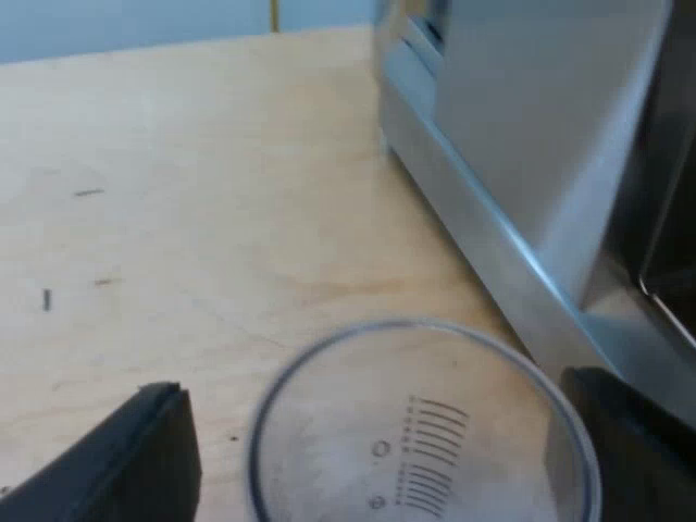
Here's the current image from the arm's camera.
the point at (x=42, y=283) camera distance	27 centimetres.
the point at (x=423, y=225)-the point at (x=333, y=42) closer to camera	The point at (x=423, y=225).
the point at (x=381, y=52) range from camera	39 centimetres.
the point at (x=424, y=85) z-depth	29 centimetres.
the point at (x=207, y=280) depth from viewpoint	28 centimetres.
